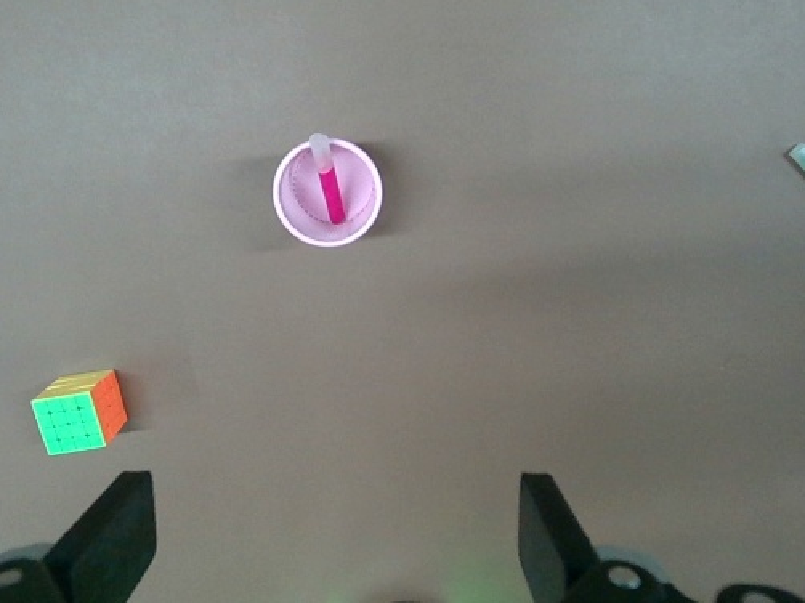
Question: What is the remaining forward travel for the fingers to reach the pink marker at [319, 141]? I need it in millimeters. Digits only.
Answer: 343

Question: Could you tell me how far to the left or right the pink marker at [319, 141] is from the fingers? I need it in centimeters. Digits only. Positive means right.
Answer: -3.5

